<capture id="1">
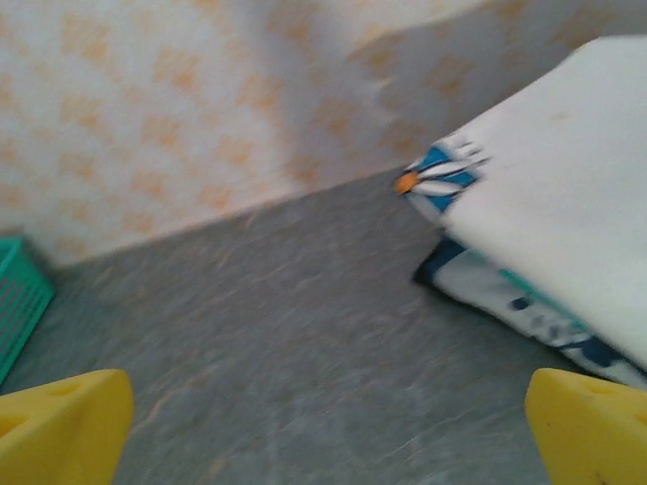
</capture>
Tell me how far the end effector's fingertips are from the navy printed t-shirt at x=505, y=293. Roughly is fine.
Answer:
10 in
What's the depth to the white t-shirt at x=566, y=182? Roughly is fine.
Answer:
9 in
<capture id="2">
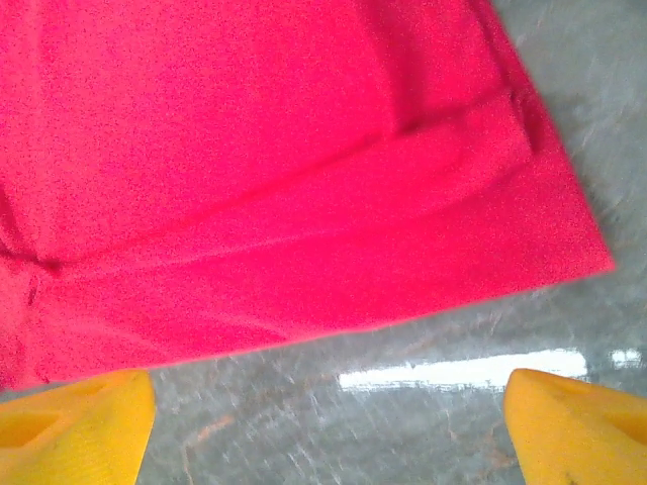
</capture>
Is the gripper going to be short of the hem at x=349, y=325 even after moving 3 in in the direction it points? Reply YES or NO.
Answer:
YES
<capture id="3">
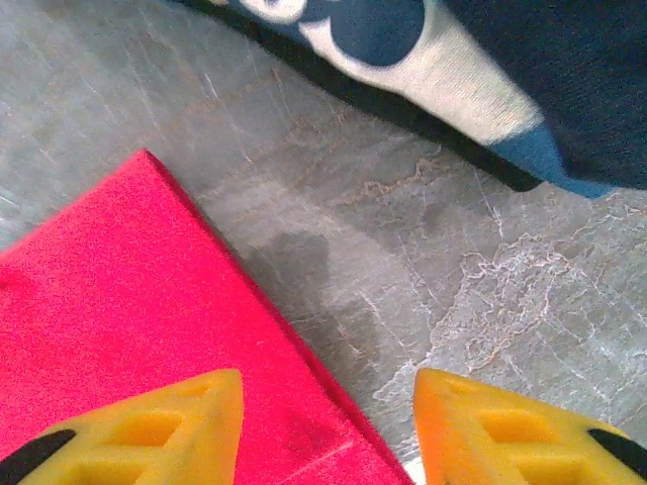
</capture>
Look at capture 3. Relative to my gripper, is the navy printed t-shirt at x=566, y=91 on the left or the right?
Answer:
Right
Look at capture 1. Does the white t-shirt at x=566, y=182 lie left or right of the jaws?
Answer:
Right
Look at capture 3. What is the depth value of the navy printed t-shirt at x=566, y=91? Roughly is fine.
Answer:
3 in
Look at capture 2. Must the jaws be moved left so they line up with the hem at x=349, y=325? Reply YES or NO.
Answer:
NO
